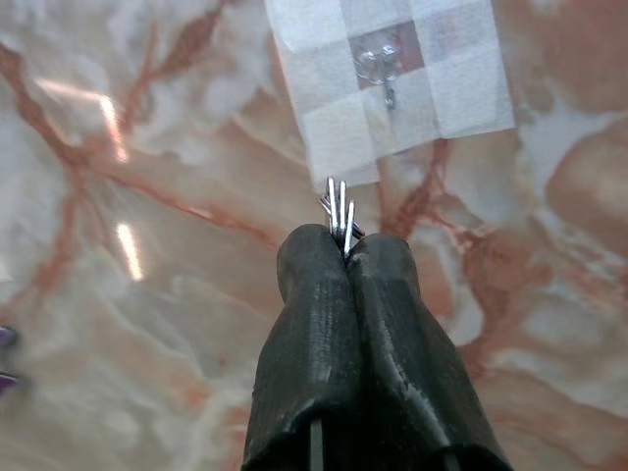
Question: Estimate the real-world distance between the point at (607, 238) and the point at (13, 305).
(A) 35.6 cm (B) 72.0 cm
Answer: (A) 35.6 cm

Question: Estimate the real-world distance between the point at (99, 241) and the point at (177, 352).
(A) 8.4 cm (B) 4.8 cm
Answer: (A) 8.4 cm

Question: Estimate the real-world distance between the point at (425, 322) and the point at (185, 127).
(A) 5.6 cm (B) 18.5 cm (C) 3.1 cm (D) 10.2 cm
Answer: (B) 18.5 cm

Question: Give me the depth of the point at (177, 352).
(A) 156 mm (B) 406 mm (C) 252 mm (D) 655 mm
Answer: (C) 252 mm

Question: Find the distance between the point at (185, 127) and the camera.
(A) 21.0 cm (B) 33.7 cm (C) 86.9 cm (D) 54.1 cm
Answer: (A) 21.0 cm

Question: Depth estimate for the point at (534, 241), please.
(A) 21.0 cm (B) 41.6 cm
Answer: (A) 21.0 cm

